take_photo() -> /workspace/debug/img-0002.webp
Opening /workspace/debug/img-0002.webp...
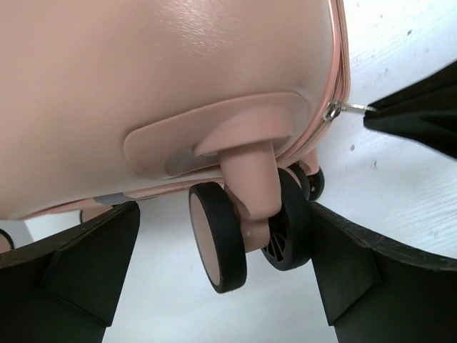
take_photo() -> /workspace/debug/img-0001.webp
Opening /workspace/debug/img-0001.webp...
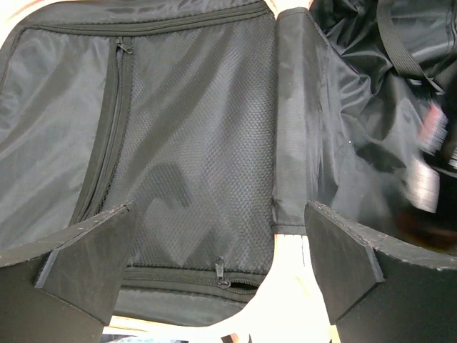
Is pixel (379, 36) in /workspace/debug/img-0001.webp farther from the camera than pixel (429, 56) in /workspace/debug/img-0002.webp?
yep
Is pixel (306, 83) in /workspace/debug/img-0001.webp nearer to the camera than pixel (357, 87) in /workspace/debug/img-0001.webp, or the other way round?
pixel (306, 83) in /workspace/debug/img-0001.webp
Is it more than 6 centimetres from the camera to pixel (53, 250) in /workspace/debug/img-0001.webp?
yep
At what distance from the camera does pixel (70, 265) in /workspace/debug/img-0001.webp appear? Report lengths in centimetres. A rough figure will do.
~9 centimetres
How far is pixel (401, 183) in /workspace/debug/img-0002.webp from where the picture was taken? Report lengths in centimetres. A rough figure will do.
~28 centimetres
